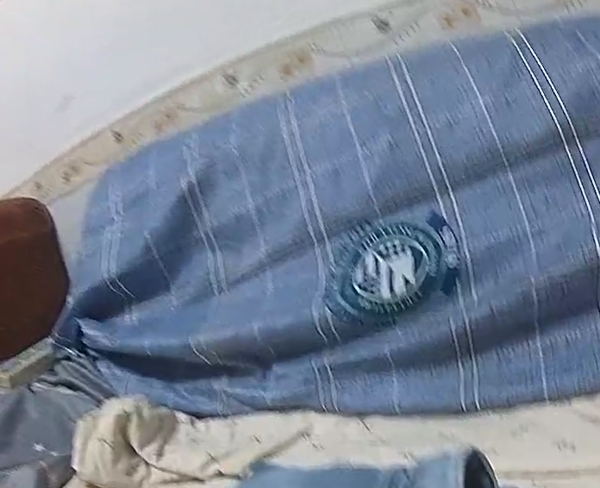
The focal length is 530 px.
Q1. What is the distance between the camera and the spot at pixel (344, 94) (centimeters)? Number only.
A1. 68.6

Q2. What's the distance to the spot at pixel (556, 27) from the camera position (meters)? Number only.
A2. 0.592

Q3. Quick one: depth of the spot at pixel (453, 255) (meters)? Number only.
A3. 0.561

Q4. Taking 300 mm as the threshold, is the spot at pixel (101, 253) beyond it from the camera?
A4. Yes

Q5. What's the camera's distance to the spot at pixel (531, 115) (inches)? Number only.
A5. 22.0

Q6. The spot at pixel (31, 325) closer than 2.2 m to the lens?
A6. Yes

